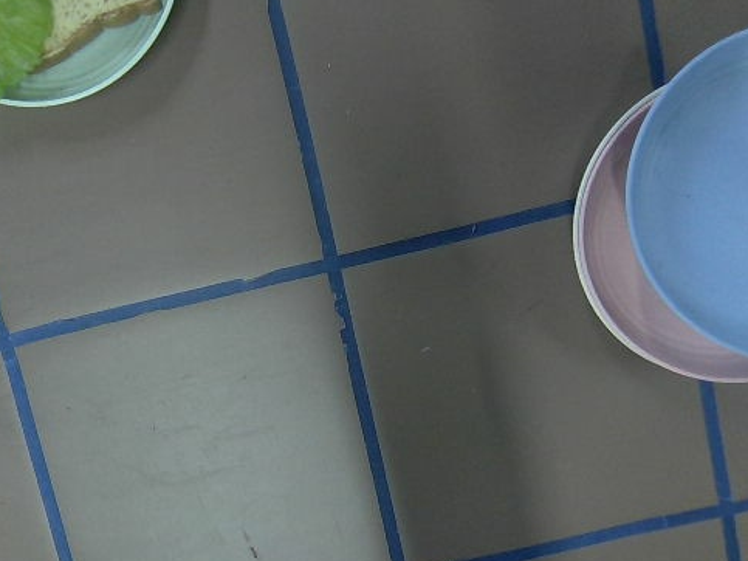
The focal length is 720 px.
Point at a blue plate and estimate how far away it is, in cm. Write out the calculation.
Pixel: (705, 157)
Opposite edges: (702, 55), (702, 332)
Size in the image = 332 − 55 = 277 px
Actual size ≈ 17.2 cm
Distance from the camera = focal length × actual size / size in the image = 720 × 17.2 / 277 = 44.7 cm
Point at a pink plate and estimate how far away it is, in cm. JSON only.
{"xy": [621, 296], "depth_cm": 49.4}
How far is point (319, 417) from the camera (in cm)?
51.8
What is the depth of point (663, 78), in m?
0.485
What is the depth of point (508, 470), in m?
0.521
